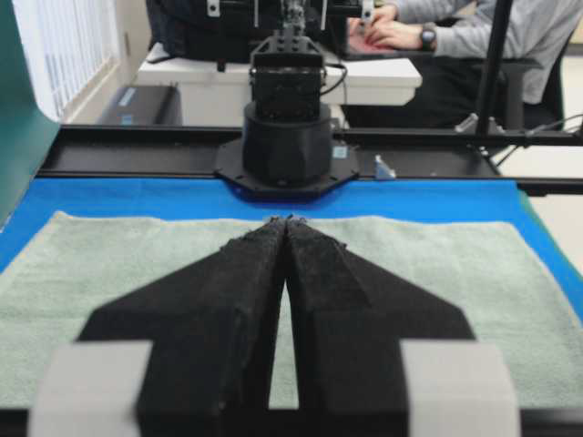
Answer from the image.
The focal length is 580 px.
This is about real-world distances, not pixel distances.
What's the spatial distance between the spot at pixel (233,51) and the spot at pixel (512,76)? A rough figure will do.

0.7 m

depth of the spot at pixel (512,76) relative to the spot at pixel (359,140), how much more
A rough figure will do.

0.6 m

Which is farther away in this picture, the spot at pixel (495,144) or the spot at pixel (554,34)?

the spot at pixel (554,34)

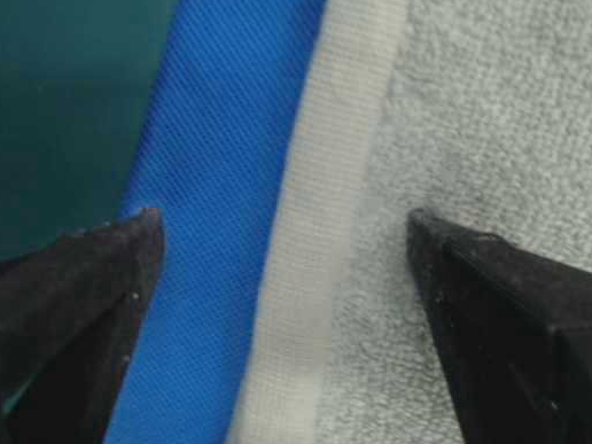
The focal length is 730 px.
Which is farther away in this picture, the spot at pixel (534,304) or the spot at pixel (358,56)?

the spot at pixel (358,56)

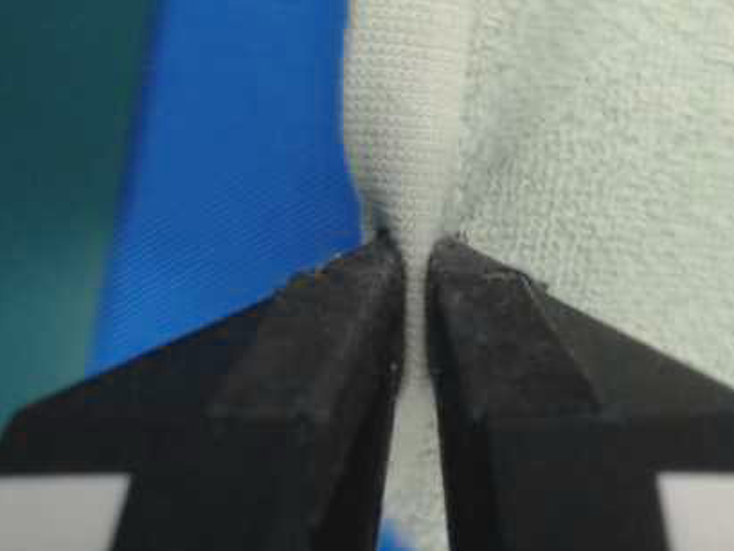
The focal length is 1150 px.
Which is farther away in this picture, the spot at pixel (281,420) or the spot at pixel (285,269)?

the spot at pixel (285,269)

